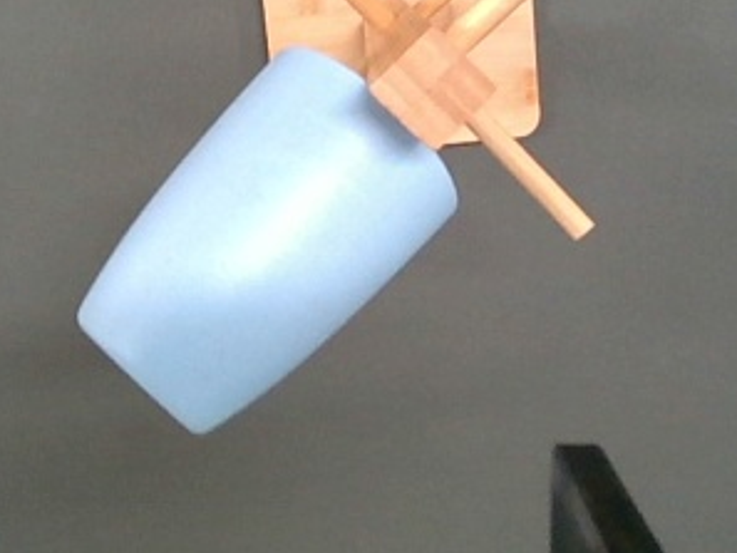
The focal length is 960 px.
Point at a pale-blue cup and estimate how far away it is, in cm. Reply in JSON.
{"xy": [303, 199], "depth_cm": 27.1}
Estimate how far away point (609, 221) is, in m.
0.604
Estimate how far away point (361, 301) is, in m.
0.288
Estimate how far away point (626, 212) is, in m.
0.602
